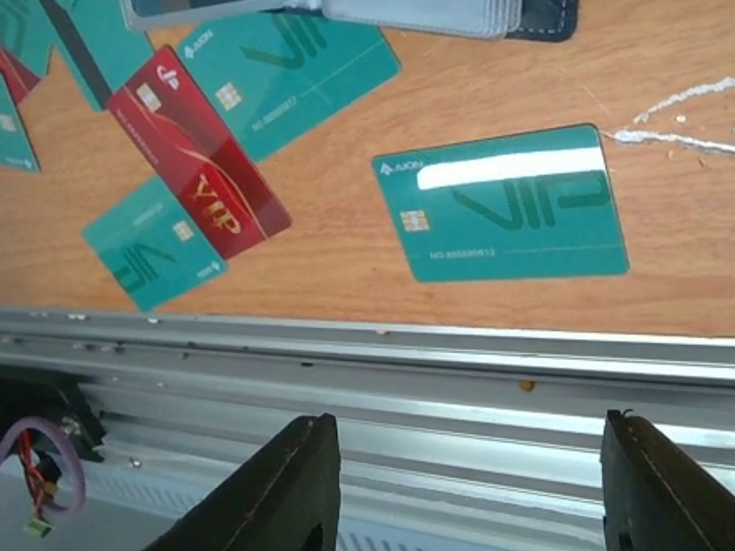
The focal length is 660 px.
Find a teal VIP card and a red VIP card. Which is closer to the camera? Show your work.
Teal VIP card: pixel (521, 205), depth ≈ 22.2 cm
Red VIP card: pixel (162, 109), depth ≈ 26.9 cm
Comparison: 22.2 < 26.9
Closer: teal VIP card
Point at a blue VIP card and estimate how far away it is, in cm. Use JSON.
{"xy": [276, 72], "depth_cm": 23.7}
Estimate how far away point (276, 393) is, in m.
0.332
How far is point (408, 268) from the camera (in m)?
0.257
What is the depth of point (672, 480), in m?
0.071
